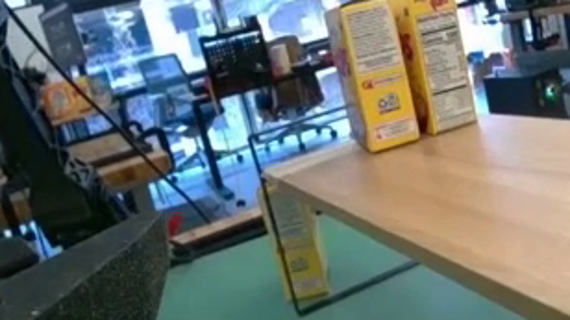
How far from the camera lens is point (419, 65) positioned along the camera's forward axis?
497 millimetres

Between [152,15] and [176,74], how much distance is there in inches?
20.16

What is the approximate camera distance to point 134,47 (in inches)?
193.98

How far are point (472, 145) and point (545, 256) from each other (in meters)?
0.212

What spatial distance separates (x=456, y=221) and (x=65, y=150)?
506 mm

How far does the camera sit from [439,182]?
390mm

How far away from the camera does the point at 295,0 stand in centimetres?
498.7

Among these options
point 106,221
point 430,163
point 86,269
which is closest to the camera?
point 86,269

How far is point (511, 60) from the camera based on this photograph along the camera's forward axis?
4.101 m

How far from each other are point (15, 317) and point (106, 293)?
0.63 inches

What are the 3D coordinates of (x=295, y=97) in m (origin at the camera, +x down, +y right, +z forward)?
(-0.504, 0.091, 4.829)

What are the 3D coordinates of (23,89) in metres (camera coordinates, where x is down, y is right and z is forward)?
(-0.073, -0.270, 0.649)

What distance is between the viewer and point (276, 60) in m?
4.772

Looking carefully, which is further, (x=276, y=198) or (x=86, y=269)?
(x=276, y=198)

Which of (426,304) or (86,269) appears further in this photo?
(426,304)

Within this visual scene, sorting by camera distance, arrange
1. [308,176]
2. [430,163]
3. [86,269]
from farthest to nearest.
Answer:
[308,176], [430,163], [86,269]

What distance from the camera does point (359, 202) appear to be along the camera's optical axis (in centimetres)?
40.0

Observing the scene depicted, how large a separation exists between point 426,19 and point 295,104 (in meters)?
4.360

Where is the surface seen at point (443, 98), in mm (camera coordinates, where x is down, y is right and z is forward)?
(-53, 137, 509)

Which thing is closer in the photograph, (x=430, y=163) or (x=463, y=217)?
(x=463, y=217)

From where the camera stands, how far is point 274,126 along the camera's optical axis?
4.896 metres

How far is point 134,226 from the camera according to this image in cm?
10.1

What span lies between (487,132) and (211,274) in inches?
15.95
